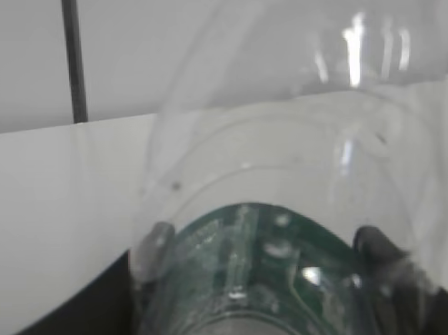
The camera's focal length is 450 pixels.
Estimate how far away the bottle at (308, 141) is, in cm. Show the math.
Real span: about 19.8 cm
Endpoints: (153, 130), (443, 152)
Span in pixels = sqrt((443 - 153)^2 + (152 - 130)^2) = 291 px
Depth = focal length * real span / span in pixels = 450 * 19.8 / 291 = 30.6 cm
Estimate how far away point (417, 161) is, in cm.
30.2
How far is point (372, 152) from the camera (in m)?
0.302
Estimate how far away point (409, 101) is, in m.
0.378
